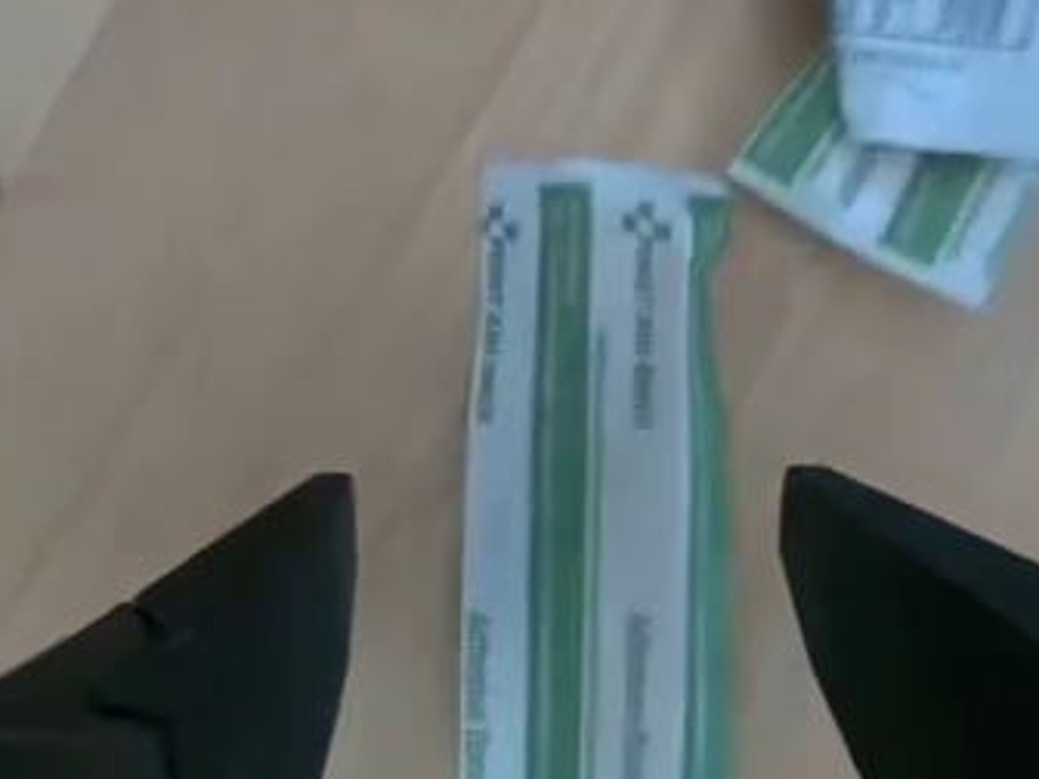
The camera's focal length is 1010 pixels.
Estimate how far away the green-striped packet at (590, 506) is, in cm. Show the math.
True size ~ 3.3 cm
Endpoints: (468, 506), (725, 506)
Size in the image = 725 - 468 = 257 px
Distance from the camera = focal length * true size / size in the image = 1010 * 3.3 / 257 = 13.0 cm
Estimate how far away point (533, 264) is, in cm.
12.6
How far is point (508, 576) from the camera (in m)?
0.127
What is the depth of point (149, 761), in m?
0.055
